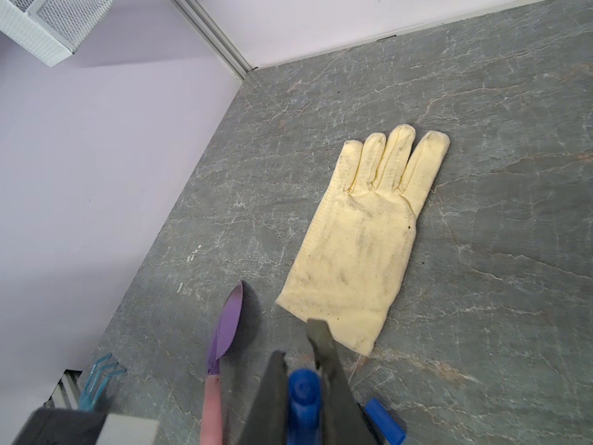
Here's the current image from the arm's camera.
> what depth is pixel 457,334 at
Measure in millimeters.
Approximately 259 mm.
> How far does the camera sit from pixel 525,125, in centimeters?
That's 28.9 cm.
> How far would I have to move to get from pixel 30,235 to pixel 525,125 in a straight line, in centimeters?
It's about 74.6 cm.
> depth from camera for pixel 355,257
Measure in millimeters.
Around 334 mm.
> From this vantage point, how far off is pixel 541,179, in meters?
That's 0.265 m.
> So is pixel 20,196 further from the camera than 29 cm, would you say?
yes
